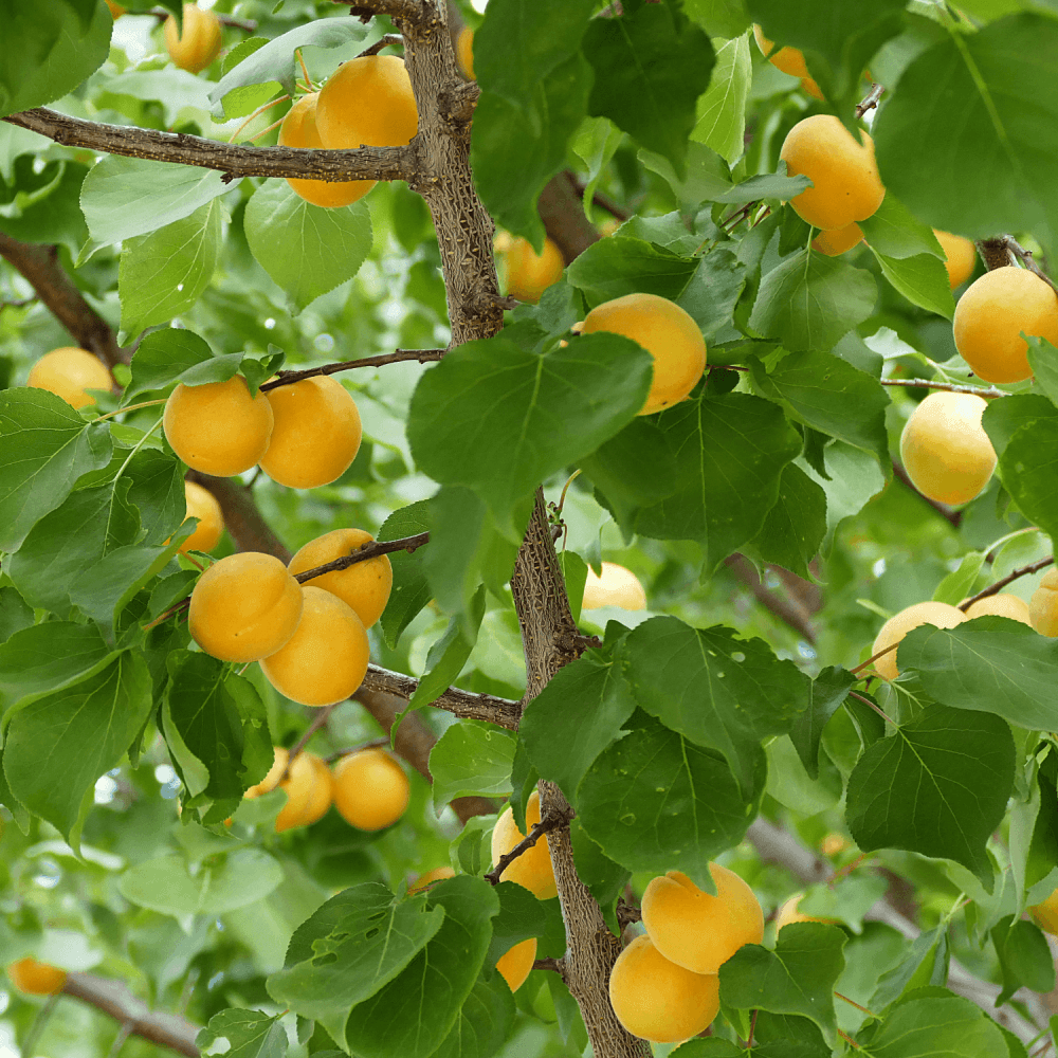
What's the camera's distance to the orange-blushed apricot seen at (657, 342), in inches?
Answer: Roughly 23.4 inches from the viewpoint.
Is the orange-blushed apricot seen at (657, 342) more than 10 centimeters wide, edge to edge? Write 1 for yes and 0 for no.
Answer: 0
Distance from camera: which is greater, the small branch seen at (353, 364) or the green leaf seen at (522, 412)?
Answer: That would be the small branch.
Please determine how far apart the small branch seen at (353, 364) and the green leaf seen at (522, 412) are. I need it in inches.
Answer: Best guess: 8.0 inches.
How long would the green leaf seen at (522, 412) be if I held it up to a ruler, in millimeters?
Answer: 85 millimeters.
